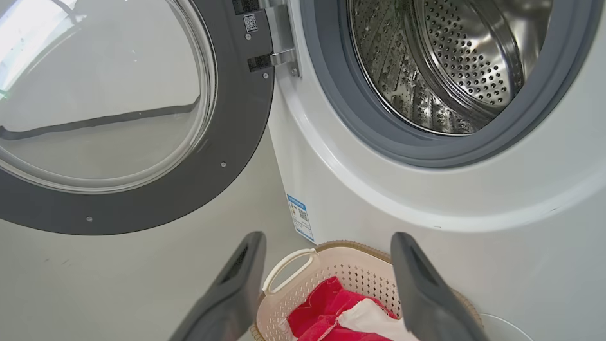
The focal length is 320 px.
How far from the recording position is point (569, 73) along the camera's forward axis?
9.71 inches

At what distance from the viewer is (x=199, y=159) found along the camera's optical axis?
1.654 ft

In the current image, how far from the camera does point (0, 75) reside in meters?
0.353

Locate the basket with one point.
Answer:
(305, 262)

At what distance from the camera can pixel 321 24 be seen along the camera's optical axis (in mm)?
459

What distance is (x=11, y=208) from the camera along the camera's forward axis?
41.2cm

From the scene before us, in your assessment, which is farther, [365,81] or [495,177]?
[365,81]

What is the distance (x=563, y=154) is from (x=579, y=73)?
72mm

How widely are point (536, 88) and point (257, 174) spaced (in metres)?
0.919

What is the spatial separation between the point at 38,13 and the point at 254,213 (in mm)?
656

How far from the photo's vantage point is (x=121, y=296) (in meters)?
0.711

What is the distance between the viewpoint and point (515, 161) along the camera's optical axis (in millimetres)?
311

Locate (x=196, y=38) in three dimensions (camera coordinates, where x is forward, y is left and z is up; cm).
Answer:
(43.4, 14.2, 17.6)

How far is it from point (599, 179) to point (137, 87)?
514 millimetres

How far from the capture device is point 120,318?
2.135 ft

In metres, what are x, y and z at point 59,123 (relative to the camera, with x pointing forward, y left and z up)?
(0.399, 0.302, 0.058)

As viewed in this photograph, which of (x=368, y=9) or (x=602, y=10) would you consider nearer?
(x=602, y=10)

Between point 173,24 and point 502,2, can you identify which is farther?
point 502,2
